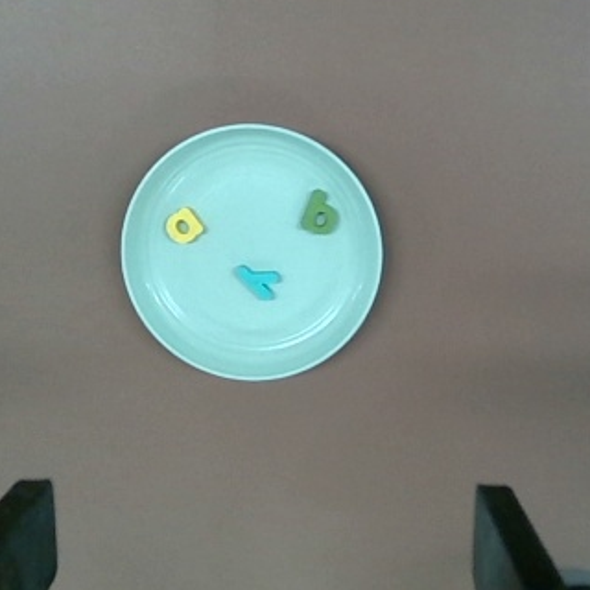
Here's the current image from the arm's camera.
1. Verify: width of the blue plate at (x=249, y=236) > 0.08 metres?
Yes
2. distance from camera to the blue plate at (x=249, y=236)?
55.7 centimetres
